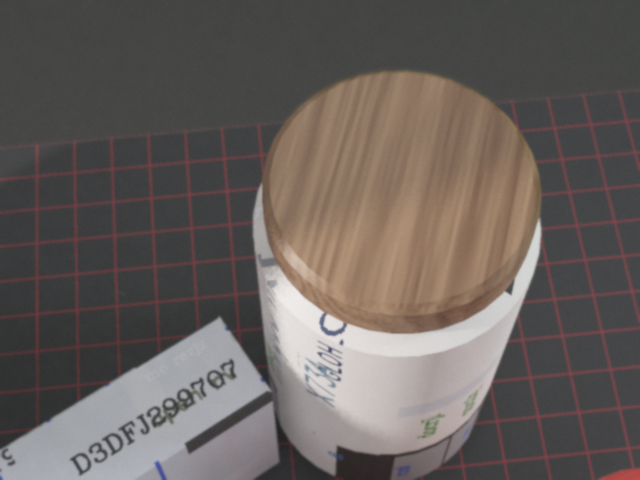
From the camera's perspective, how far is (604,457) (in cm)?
39.1

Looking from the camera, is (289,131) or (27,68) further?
(27,68)

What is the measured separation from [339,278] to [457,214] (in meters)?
0.03

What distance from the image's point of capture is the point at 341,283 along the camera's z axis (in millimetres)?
263

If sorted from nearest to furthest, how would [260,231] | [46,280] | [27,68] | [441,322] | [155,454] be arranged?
[441,322] → [260,231] → [155,454] → [46,280] → [27,68]

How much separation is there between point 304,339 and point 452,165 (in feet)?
0.18

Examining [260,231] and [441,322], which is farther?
[260,231]

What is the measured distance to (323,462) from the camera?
0.38m

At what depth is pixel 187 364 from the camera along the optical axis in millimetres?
329

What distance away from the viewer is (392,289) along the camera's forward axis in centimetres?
26.3

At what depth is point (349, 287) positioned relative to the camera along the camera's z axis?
0.863 feet

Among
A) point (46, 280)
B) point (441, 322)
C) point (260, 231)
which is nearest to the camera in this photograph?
point (441, 322)

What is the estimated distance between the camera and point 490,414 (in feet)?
1.30

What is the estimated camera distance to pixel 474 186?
0.28 meters

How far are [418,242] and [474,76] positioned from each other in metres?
1.00

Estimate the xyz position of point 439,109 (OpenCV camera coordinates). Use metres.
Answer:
(0.029, -0.032, 0.284)

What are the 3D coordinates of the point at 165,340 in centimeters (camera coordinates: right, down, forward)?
(-5.4, 3.5, 40.9)

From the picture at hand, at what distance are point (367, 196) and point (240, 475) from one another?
13.7 cm

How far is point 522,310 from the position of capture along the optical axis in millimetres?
415

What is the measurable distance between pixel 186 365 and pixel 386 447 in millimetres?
64

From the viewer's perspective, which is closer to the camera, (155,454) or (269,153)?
(269,153)

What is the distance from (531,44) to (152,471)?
1022mm

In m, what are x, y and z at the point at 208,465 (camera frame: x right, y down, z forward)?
(-0.033, 0.066, 0.345)
